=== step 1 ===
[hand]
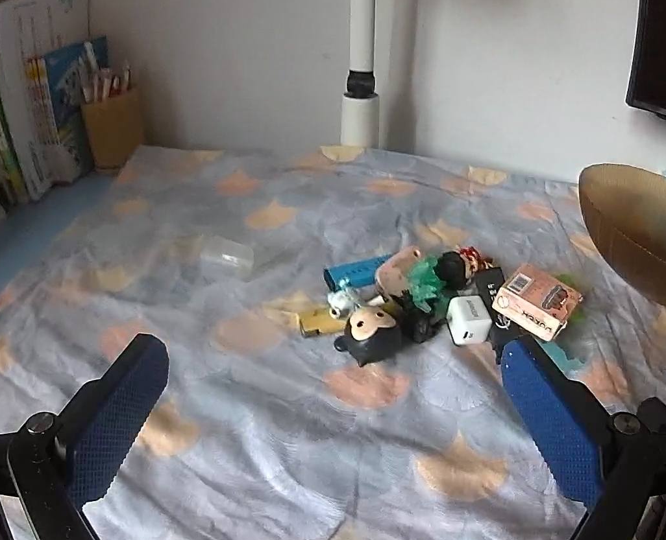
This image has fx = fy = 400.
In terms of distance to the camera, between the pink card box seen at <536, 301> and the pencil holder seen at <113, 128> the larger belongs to the pencil holder.
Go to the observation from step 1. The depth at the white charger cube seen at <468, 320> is 28 centimeters.
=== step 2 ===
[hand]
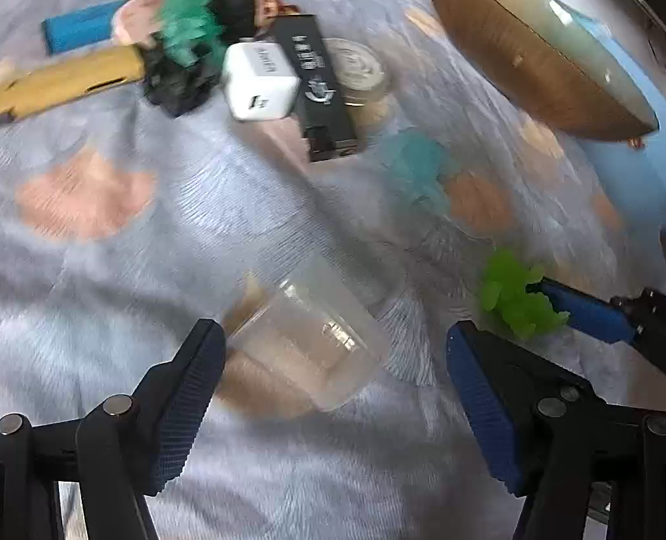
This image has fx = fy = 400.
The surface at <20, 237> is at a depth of 11 centimeters.
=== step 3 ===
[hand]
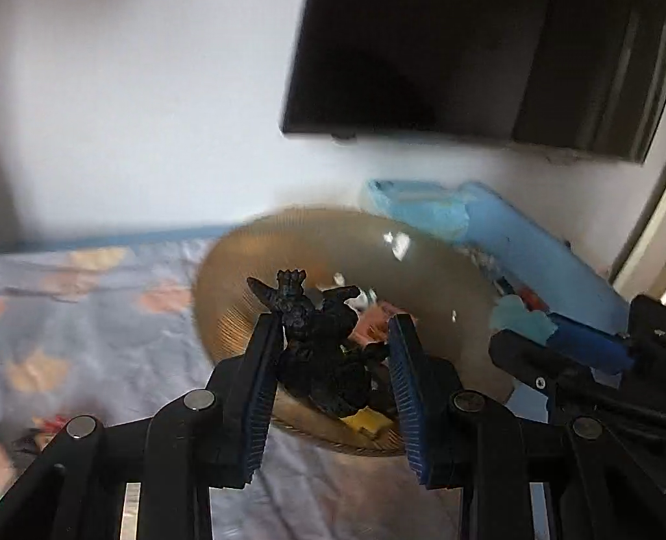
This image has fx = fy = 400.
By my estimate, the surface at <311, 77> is 29 centimeters from the camera.
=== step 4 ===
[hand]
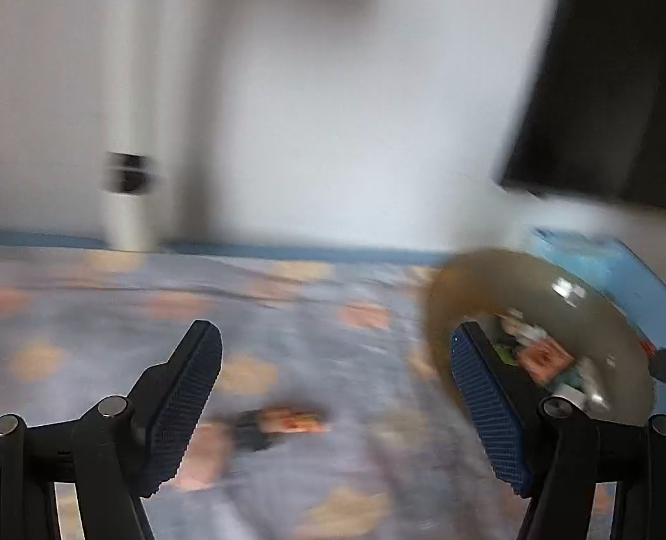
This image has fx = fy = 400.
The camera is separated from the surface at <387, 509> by 25 centimeters.
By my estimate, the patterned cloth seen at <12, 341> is 27 centimeters from the camera.
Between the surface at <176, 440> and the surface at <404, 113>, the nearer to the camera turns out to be the surface at <176, 440>.
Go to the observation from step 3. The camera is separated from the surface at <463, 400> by 8 centimeters.
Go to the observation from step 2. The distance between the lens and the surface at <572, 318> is 16 centimeters.
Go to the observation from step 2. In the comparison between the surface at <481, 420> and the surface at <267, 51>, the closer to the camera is the surface at <481, 420>.
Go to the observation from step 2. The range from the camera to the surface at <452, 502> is 12 centimeters.
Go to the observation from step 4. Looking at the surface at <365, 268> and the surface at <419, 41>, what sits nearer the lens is the surface at <419, 41>.
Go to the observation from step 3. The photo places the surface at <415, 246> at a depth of 40 centimeters.
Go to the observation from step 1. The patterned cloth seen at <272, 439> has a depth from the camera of 23 centimeters.
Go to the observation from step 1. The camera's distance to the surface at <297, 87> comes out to 51 centimeters.
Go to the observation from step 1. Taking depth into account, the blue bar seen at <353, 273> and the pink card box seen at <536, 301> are 16 centimeters apart.
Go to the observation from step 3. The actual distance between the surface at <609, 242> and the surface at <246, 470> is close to 164 centimeters.
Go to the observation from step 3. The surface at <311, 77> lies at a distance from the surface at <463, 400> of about 28 centimeters.
